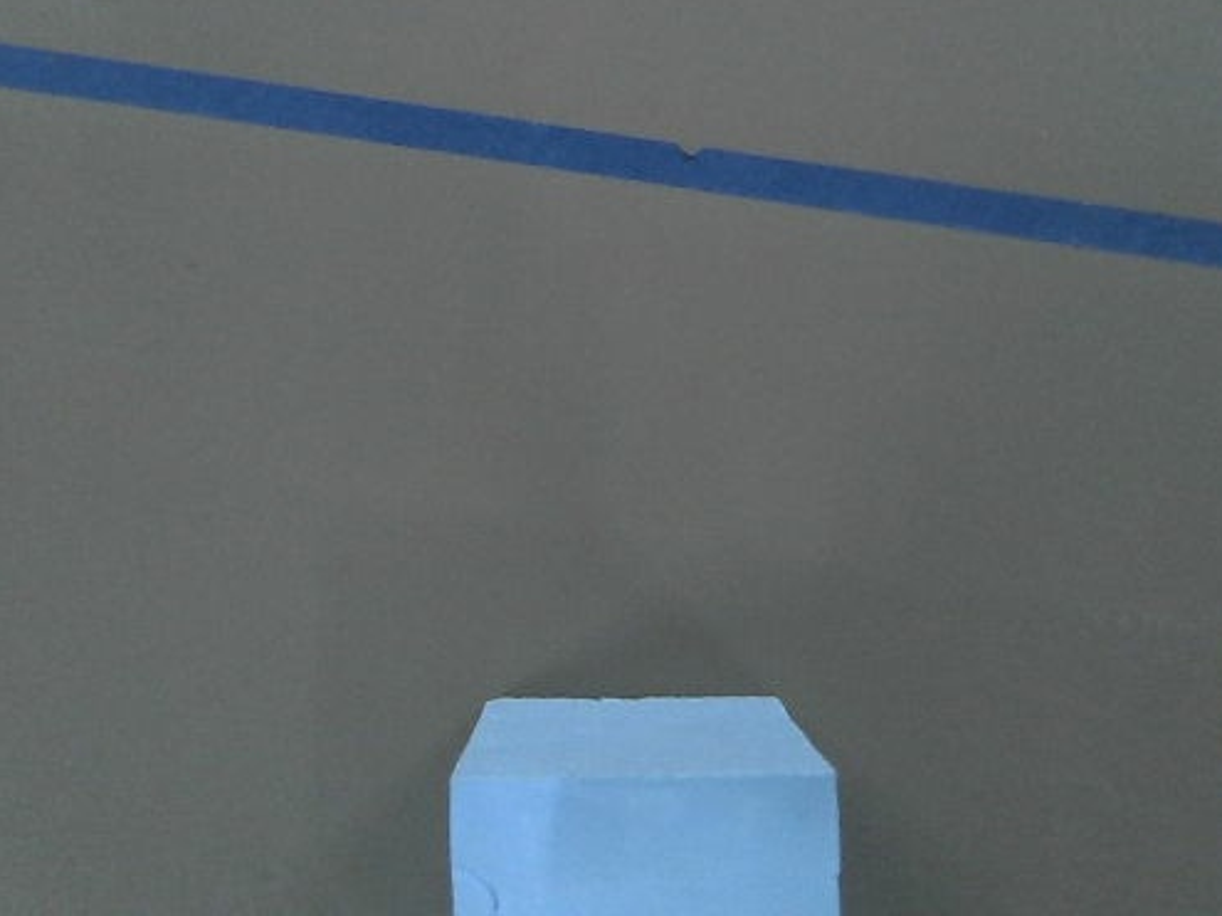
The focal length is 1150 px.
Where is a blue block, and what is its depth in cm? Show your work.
Pixel: (603, 806)
Edges: (453, 807), (835, 807)
Size in pixels = 835 - 453 = 382 px
Real size: about 5.8 cm
Distance = focal length * real size / size in pixels = 1150 * 5.8 / 382 = 17.5 cm
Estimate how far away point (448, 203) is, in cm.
25.4
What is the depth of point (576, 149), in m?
0.255
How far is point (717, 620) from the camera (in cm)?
24.2
